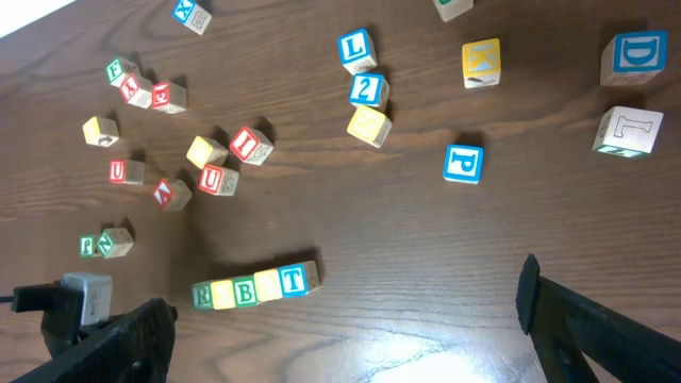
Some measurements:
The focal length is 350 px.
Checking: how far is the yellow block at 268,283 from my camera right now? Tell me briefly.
360 millimetres or so.

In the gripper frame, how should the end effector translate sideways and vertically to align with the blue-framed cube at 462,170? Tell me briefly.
It's 106 millimetres to the right and 37 millimetres down.

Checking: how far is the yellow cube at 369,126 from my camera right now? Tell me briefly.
331 millimetres or so.

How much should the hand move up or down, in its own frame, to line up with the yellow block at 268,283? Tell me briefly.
It's 168 millimetres down.

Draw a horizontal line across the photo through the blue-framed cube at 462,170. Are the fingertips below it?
Yes.

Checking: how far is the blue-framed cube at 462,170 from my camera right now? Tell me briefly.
296 millimetres or so.

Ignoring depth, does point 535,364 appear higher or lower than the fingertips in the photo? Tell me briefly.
Point 535,364 is lower in the photo.

